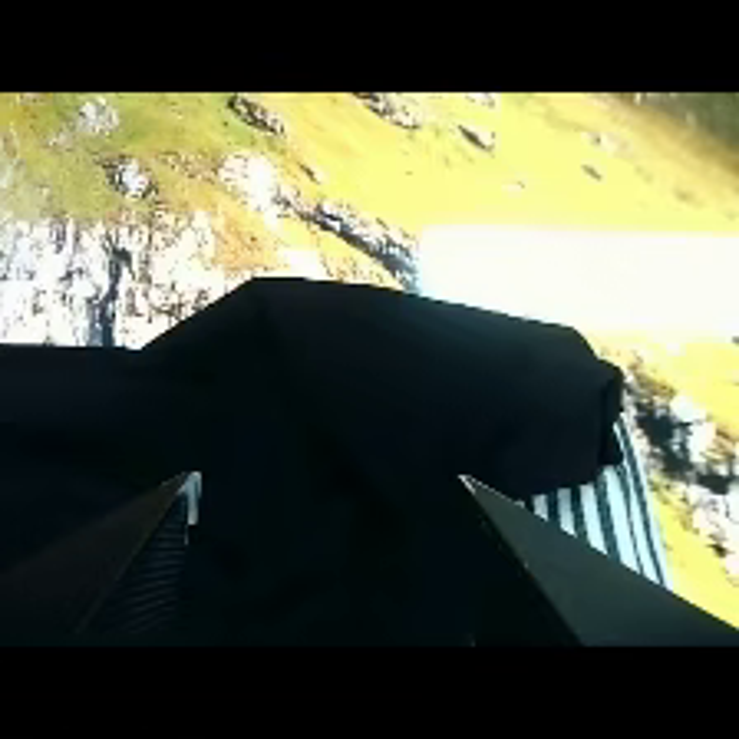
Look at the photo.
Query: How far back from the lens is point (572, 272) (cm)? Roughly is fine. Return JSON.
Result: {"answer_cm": 40}
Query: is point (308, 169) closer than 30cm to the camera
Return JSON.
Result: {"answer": false}
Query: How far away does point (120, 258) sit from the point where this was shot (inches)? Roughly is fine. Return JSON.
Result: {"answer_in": 18}
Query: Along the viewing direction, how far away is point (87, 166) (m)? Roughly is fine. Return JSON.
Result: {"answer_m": 0.48}
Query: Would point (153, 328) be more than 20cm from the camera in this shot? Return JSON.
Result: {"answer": true}
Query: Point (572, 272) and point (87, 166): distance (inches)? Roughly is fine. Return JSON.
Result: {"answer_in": 12}
